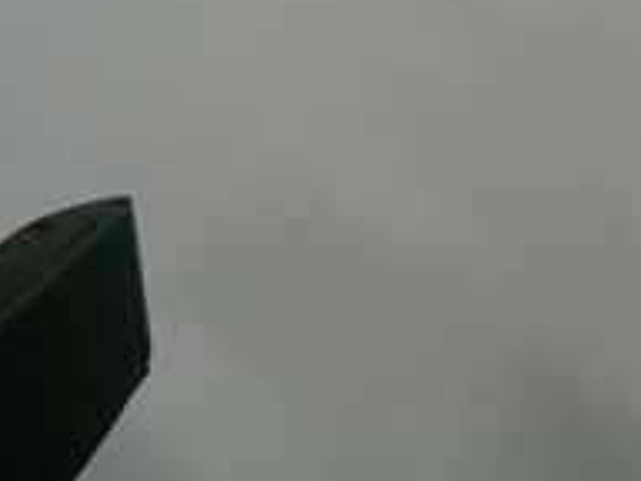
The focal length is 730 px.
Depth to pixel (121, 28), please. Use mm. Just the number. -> 214
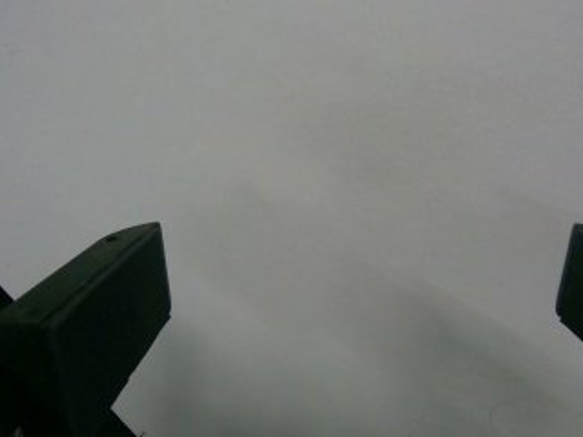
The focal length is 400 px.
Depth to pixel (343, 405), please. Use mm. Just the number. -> 129
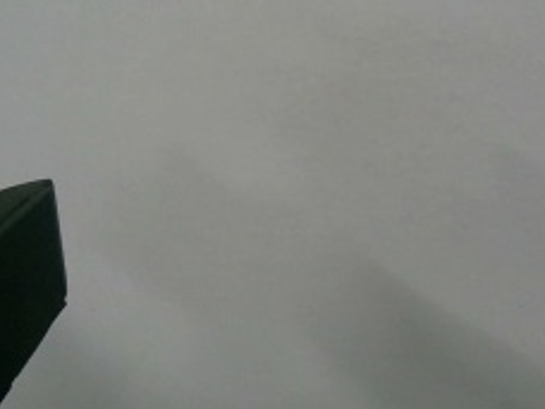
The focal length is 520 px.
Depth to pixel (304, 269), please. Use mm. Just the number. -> 152
